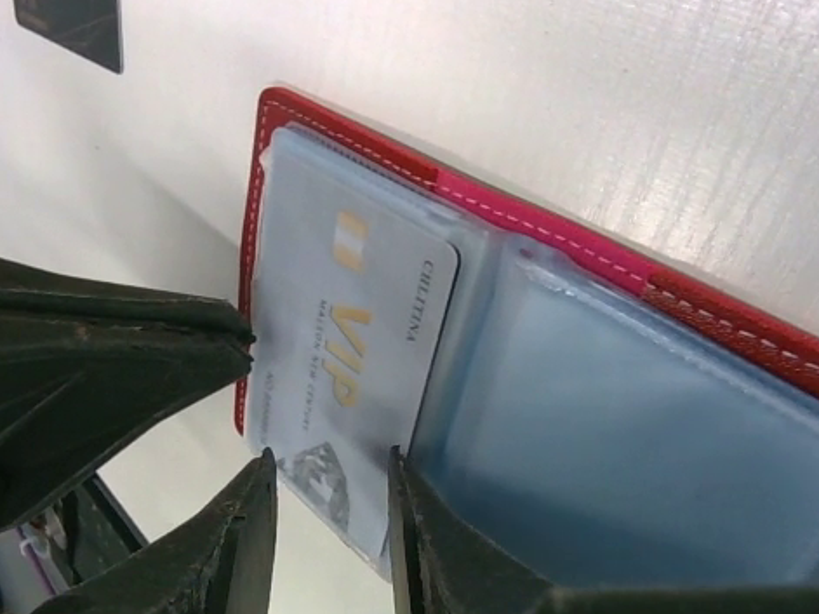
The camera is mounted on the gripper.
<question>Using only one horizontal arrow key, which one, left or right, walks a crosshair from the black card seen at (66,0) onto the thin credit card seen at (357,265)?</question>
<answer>right</answer>
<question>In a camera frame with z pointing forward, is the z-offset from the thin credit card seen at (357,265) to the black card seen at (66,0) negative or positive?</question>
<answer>positive</answer>
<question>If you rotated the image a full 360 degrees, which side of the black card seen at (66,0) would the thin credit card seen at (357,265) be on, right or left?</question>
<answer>right</answer>
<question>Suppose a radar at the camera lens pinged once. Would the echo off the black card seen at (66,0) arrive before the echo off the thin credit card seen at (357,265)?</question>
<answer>no</answer>
